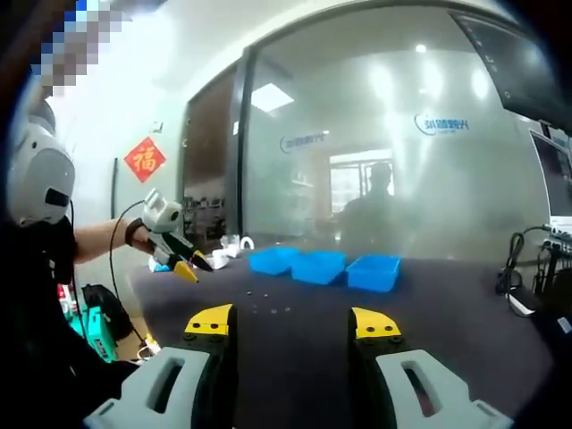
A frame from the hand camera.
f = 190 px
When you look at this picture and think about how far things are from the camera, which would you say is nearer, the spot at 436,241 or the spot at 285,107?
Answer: the spot at 436,241
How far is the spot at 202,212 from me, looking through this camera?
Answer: 148 cm
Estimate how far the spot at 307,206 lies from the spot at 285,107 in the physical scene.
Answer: 54 cm
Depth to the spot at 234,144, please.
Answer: 103 cm
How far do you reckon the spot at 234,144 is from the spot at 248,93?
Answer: 39 cm
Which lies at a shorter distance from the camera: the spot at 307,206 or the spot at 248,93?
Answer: the spot at 307,206
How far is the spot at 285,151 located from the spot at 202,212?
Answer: 98 cm
